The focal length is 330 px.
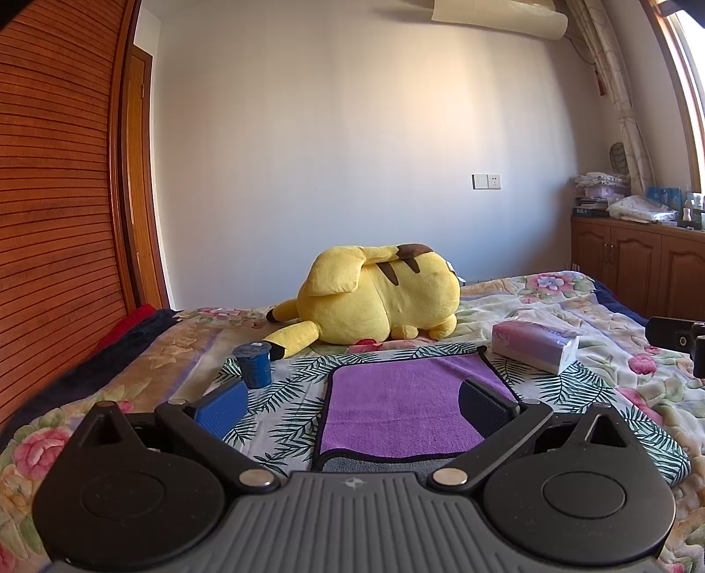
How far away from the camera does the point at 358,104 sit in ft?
5.015

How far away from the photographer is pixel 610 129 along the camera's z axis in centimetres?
144.2

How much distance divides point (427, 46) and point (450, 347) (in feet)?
5.788

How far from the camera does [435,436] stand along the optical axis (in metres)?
0.378

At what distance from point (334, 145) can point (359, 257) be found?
1.132m

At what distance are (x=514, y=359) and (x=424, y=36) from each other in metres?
1.861

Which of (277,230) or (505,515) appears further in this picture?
(277,230)

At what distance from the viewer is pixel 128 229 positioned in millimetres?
762

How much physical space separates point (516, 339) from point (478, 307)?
374 millimetres

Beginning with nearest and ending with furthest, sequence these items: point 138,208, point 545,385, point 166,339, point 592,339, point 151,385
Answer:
point 545,385, point 151,385, point 592,339, point 166,339, point 138,208

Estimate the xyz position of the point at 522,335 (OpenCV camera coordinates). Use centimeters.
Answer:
(29.7, 5.3, 52.8)

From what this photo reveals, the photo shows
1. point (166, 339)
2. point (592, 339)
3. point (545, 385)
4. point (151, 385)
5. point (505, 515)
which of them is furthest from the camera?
point (166, 339)

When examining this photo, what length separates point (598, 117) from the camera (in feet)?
4.785

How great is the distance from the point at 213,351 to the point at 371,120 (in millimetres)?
1442

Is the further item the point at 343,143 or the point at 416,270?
the point at 343,143

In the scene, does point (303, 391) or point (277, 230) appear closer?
point (303, 391)

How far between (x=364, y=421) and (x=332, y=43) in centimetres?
191.6

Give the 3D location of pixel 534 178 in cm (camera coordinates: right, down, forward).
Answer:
(105.2, -74.6, 161.6)

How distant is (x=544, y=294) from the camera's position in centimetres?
93.0

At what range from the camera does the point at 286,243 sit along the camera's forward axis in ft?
5.713

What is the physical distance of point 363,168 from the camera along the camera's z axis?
1.630 m

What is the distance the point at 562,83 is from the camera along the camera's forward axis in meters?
1.420

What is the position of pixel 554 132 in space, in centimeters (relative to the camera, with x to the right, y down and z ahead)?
(122.1, -105.8, 152.7)
